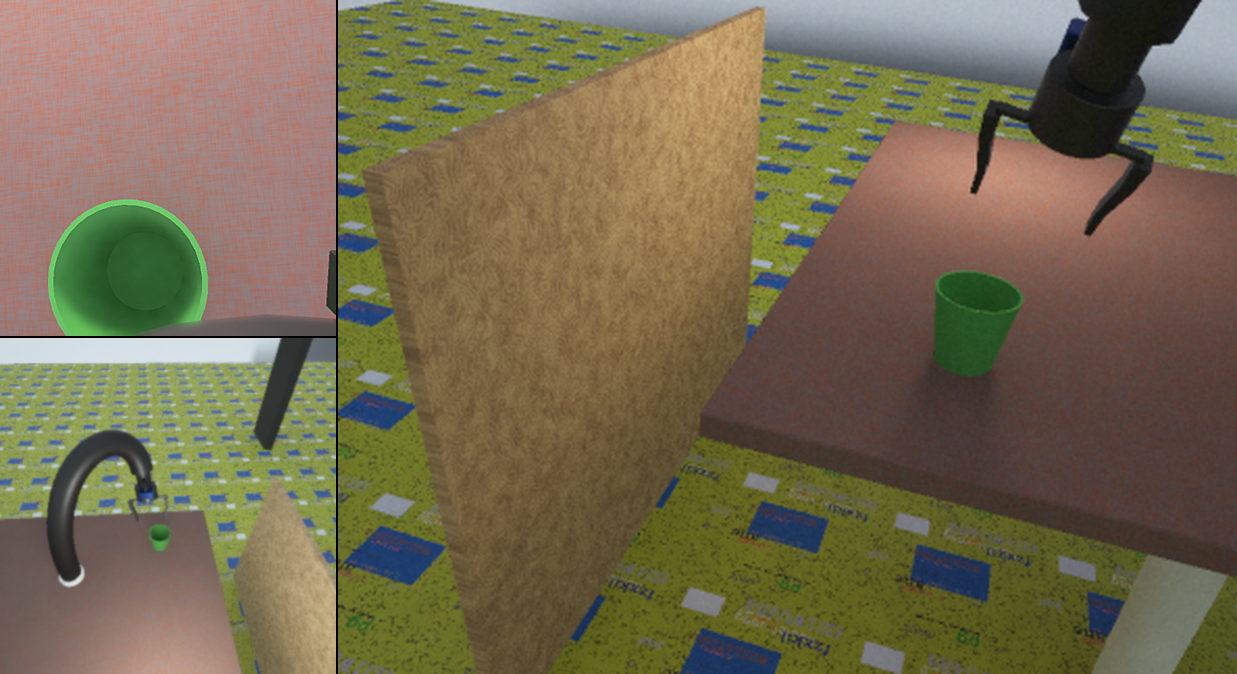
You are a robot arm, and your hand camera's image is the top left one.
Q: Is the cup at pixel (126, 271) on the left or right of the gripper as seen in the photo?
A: left
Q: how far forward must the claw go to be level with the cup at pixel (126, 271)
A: 6 inches
